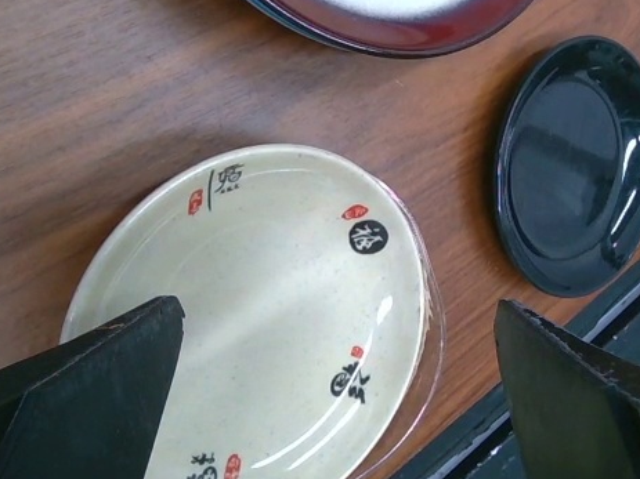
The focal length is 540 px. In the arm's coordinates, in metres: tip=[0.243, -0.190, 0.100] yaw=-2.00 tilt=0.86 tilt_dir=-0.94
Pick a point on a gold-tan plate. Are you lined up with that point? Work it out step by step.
Gold-tan plate: at (261, 326)
Going straight down, the gripper lands at: (251, 263)
Error right in the picture ~ 0.005 m
Error up in the picture ~ -0.027 m
Picture right, in the arm's axes = (cos(yaw), sin(yaw)) = (cos(-2.00), sin(-2.00)) = (-0.416, -0.909)
Picture up, in the arm's axes = (-sin(yaw), cos(yaw)) = (0.909, -0.416)
Move = error right * picture right + error up * picture up = 0.005 * (-0.416, -0.909) + (-0.027) * (0.909, -0.416) = (-0.027, 0.007) m
Target = tip + move = (0.243, -0.190) + (-0.027, 0.007) = (0.216, -0.183) m
Length of the move = sqrt((-0.027)**2 + 0.007**2) = 0.028 m
Lined up (within 0.02 m)? 0.028 >= 0.02, so no
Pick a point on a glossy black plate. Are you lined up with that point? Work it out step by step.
Glossy black plate: at (579, 160)
Going straight down, the gripper lands at: (251, 263)
Error right in the picture ~ 0.213 m
Error up in the picture ~ 0.039 m
Picture right, in the arm's axes = (cos(yaw), sin(yaw)) = (cos(-2.00), sin(-2.00)) = (-0.416, -0.909)
Picture up, in the arm's axes = (-sin(yaw), cos(yaw)) = (0.909, -0.416)
Move = error right * picture right + error up * picture up = 0.213 * (-0.416, -0.909) + 0.039 * (0.909, -0.416) = (-0.053, -0.210) m
Target = tip + move = (0.243, -0.190) + (-0.053, -0.210) = (0.190, -0.400) m
Length of the move = sqrt((-0.053)**2 + (-0.210)**2) = 0.217 m
Lined up (within 0.02 m)? 0.217 >= 0.02, so no
